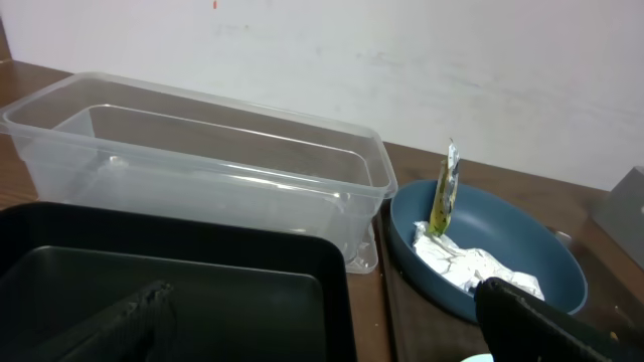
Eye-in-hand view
> A crop window starts centred on the image; to move it farther from the white tissue, should it slide left or right?
Left.
> With the picture turned half a revolution, where would the green-yellow wrapper lie relative to the gripper, left or right?
Left.
> Going from the top of the image toward the bottom, which do you get to later: the green-yellow wrapper or the white tissue?
The white tissue.
